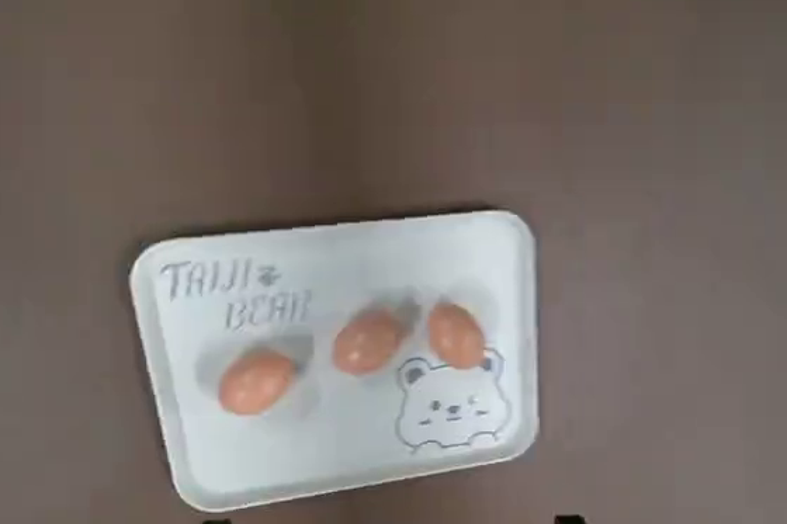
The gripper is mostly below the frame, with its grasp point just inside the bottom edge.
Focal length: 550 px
How far past the fingertips, in the pointing direction, is the tray near (190, 455)?
Answer:
274 millimetres
Identify whether the tray near (190, 455) is left or right of the gripper in the image.
Answer:
Left
